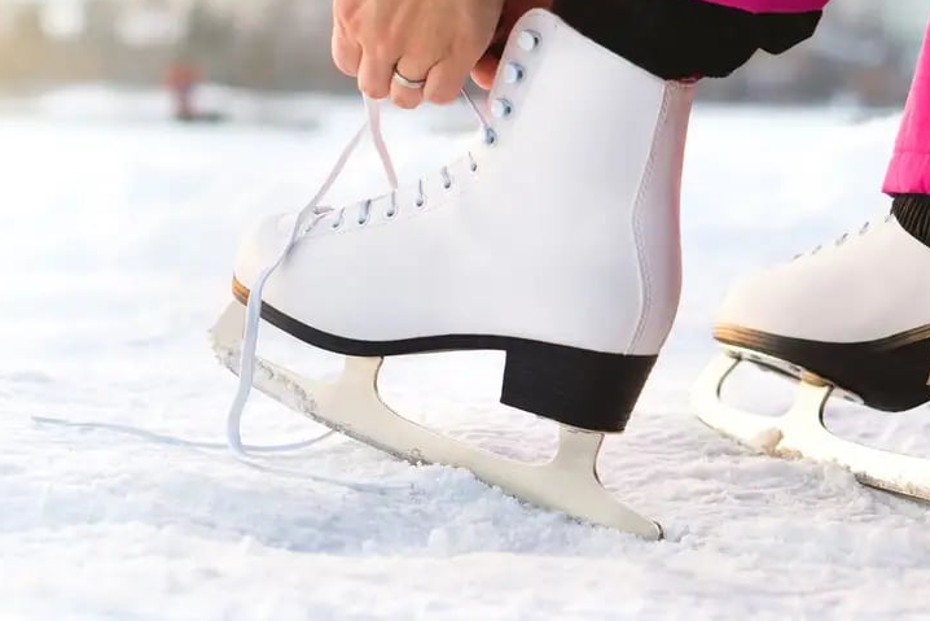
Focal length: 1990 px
How long is the skate blade holder at (425,445)? Tell me briefly. It comes to about 30.8 cm.
How long is the black rubber sole at (525,370) please? Tell me briefly. 24.5 cm, roughly.
would the white ice skate at (496,271) be more than 47 cm across nope
